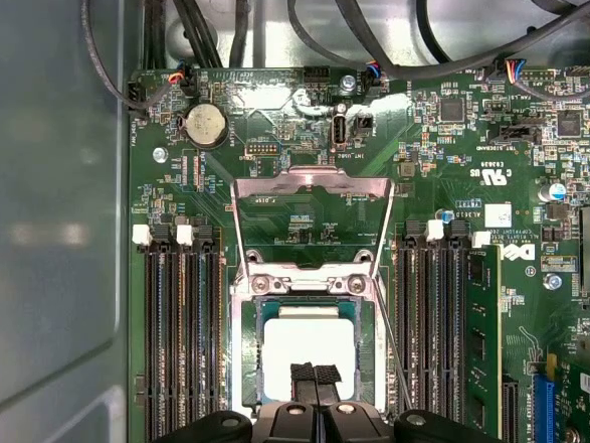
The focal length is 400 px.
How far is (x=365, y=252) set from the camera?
0.196 meters

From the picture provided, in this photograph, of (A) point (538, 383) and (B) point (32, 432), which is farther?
(A) point (538, 383)

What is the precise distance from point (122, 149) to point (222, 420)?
0.471 feet

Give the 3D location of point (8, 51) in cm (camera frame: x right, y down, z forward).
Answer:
(-8.6, -5.1, 11.7)

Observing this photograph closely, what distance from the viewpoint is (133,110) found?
0.625 feet

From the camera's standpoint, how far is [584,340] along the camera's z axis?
171 millimetres

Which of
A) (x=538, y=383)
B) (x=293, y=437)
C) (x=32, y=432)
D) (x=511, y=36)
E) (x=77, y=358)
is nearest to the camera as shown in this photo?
(x=293, y=437)

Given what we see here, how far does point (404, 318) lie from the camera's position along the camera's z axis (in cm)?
19.4

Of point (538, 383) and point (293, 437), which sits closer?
point (293, 437)

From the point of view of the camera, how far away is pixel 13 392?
0.121m

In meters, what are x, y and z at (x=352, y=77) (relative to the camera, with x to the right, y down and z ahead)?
(0.029, -0.072, 0.199)

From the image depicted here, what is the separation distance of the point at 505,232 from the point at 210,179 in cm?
14.9

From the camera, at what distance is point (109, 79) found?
0.169m

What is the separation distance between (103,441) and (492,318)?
0.185 metres

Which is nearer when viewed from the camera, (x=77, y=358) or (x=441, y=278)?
(x=77, y=358)

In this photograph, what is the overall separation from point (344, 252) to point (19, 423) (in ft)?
0.469

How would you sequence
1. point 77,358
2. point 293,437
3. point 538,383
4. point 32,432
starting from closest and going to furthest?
1. point 293,437
2. point 32,432
3. point 77,358
4. point 538,383

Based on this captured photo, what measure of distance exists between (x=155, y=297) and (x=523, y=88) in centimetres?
20.0

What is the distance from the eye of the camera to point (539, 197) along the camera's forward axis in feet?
0.648

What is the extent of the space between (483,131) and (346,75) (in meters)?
0.074

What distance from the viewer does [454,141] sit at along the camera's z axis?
19.9 centimetres

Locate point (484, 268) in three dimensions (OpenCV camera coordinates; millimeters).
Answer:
(83, 21, 175)

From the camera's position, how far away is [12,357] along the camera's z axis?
0.120 meters
